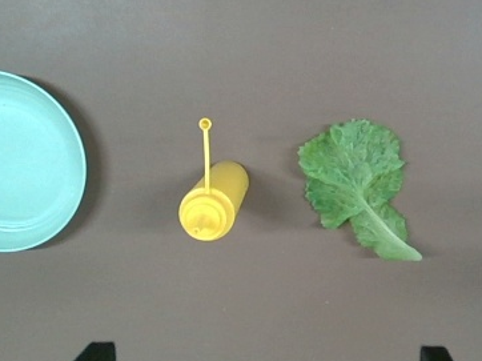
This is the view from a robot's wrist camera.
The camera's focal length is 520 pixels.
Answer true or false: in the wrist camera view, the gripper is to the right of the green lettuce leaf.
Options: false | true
false
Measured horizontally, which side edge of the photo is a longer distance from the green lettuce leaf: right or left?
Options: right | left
left
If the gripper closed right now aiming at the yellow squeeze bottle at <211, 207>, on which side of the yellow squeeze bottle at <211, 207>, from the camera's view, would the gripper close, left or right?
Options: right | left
right
